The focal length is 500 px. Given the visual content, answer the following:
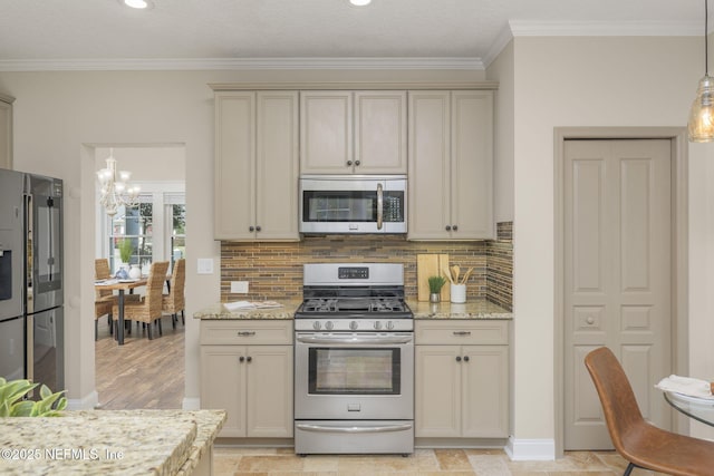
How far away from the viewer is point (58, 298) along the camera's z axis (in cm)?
351

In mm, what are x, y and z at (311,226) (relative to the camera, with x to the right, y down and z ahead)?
(-306, -76, 3357)

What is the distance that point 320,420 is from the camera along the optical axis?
9.99 feet

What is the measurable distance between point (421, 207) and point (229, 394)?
174cm

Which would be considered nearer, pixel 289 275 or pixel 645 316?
pixel 645 316

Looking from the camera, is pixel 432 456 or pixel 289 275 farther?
pixel 289 275

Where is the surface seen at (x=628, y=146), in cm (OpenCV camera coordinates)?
(169, -57, 307)

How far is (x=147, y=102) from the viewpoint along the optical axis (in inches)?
143

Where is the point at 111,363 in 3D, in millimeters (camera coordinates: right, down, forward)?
(-2557, 1310, 5148)

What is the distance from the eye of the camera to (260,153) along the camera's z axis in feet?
11.1

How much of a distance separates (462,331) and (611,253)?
1049mm

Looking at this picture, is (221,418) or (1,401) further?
(221,418)

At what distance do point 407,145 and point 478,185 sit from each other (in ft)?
1.82

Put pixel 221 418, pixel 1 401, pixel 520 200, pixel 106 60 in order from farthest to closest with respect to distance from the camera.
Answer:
pixel 106 60, pixel 520 200, pixel 221 418, pixel 1 401

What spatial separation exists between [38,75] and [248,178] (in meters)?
1.80

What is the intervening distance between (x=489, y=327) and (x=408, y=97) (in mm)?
1612

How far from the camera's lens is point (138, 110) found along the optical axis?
3.63 m

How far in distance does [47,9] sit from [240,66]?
4.01 feet

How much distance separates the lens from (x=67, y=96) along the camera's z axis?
11.9ft

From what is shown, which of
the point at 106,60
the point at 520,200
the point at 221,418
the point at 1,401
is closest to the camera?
the point at 1,401

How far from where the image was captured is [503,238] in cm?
326

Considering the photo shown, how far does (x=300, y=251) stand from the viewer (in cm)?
371

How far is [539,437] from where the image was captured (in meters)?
3.03
